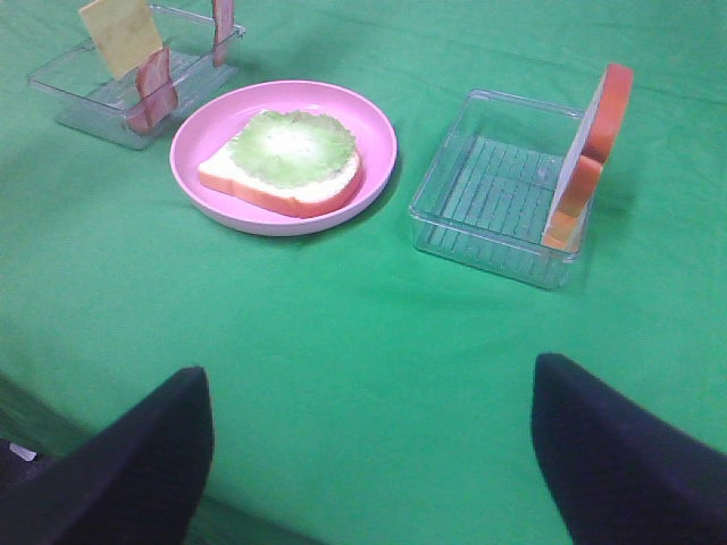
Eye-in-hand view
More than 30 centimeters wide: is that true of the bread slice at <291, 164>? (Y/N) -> N
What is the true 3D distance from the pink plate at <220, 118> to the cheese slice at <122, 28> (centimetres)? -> 11.4
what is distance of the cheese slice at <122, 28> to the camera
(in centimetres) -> 50.6
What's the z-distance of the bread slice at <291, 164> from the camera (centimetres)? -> 50.4
